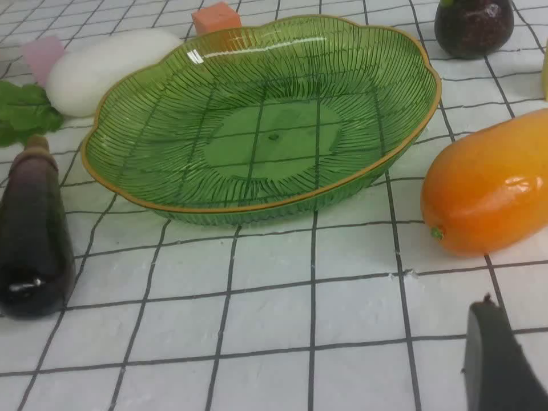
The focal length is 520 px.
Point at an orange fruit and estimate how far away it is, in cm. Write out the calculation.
Location: (508, 179)
Endpoints: (484, 129), (537, 232)
Size in pixels = sqrt((537 - 484)**2 + (232 - 129)**2) = 116 px
Real size ~ 5.9 cm
Distance from the camera = focal length * real size / size in pixels = 520 * 5.9 / 116 = 26.4 cm
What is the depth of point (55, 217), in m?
0.32
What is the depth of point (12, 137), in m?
0.44
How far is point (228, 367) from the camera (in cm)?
25.3
